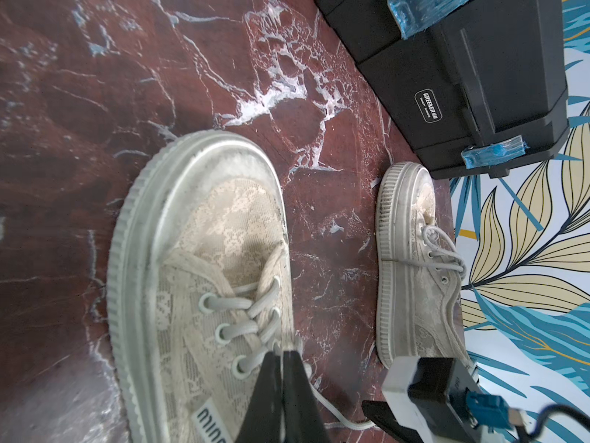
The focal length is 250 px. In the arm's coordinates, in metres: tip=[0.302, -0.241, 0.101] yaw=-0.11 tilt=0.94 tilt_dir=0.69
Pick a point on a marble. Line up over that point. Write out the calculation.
Marble: pixel (66, 86)
Going straight down, the gripper lands at: (238, 343)
Gap right in the picture ≈ -0.068 m
Gap up in the picture ≈ 0.119 m
Picture right, in the arm's axes = (cos(yaw), sin(yaw)) = (cos(-0.11), sin(-0.11)) = (0.994, -0.110)
Picture up, in the arm's axes = (-sin(yaw), cos(yaw)) = (0.110, 0.994)
Move = gap right * picture right + gap up * picture up = -0.068 * (0.994, -0.110) + 0.119 * (0.110, 0.994) = (-0.055, 0.126) m
Target = tip + move = (0.302, -0.241) + (-0.055, 0.126) = (0.247, -0.115) m
Length of the move = sqrt((-0.055)^2 + 0.126^2) = 0.137 m
Lined up to begin with (within 0.02 m)? 0.137 >= 0.02, so no
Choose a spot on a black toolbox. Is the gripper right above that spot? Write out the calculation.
Black toolbox: pixel (469, 85)
Going straight down, the gripper lands at: (238, 343)
Gap right in the picture ≈ 0.283 m
Gap up in the picture ≈ 0.229 m
Picture right, in the arm's axes = (cos(yaw), sin(yaw)) = (cos(-0.11), sin(-0.11)) = (0.994, -0.110)
Picture up, in the arm's axes = (-sin(yaw), cos(yaw)) = (0.110, 0.994)
Move = gap right * picture right + gap up * picture up = 0.283 * (0.994, -0.110) + 0.229 * (0.110, 0.994) = (0.306, 0.196) m
Target = tip + move = (0.302, -0.241) + (0.306, 0.196) = (0.608, -0.045) m
Length of the move = sqrt(0.306^2 + 0.196^2) = 0.363 m
Lined up (within 0.02 m)? 0.363 >= 0.02, so no
